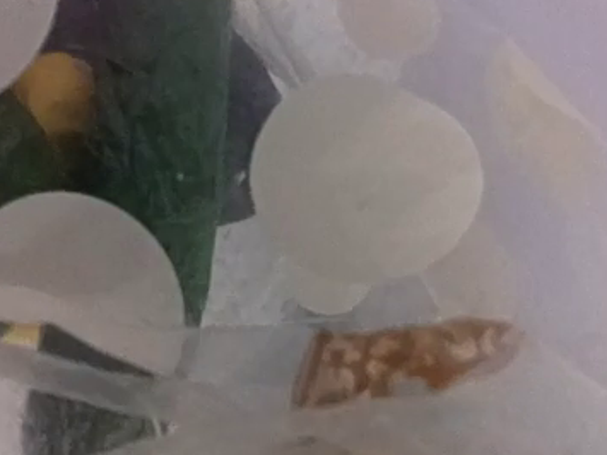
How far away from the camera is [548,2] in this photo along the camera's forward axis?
48.6 centimetres

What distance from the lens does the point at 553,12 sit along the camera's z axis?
48.9 centimetres

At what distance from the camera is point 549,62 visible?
51.4 cm

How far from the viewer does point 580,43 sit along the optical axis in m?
0.491

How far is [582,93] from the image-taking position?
0.513 metres

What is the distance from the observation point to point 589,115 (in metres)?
0.519

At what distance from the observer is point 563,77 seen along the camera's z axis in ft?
1.690
